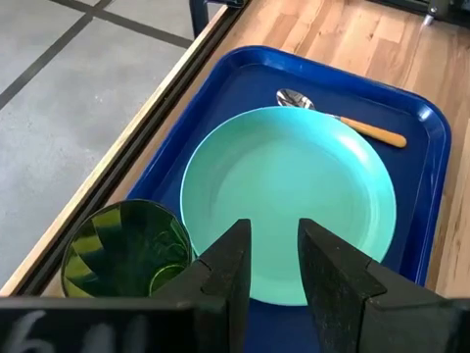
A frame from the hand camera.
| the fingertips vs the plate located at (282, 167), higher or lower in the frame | lower |
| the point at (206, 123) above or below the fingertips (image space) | above |
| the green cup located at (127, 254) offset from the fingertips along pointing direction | 148 millimetres |
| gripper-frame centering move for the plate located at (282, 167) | 33 millimetres right, then 74 millimetres down |
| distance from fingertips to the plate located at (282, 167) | 319 millimetres |
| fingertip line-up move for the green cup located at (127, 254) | 120 millimetres left, then 105 millimetres down |
